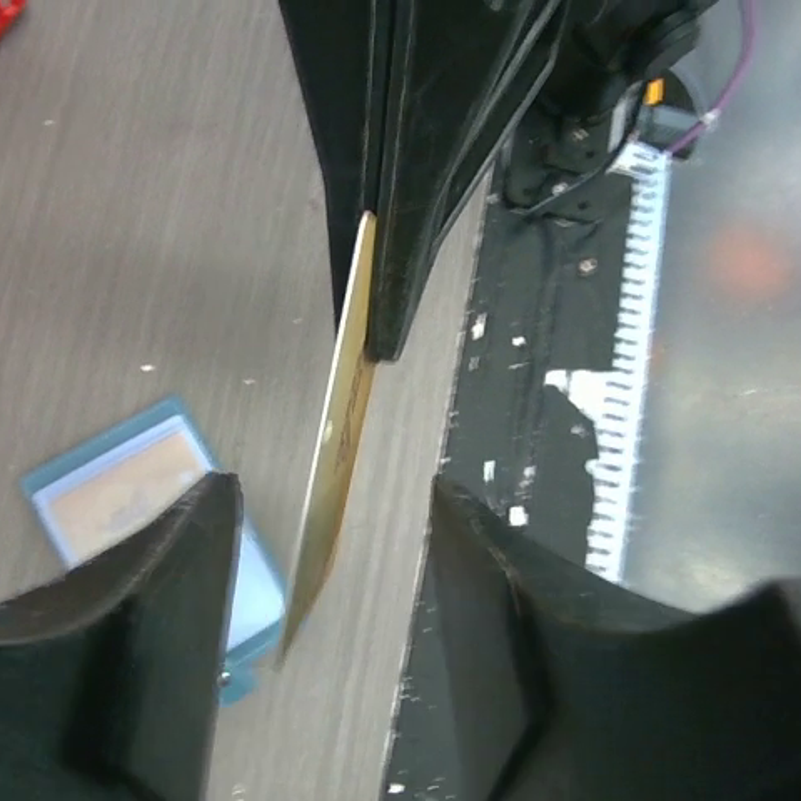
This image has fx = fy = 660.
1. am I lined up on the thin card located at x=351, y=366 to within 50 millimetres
yes
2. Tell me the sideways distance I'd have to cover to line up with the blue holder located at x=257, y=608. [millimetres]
left: 47 millimetres
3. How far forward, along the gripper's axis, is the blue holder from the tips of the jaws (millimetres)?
68 millimetres
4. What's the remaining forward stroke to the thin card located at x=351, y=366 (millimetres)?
8 millimetres
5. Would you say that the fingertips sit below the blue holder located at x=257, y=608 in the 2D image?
no
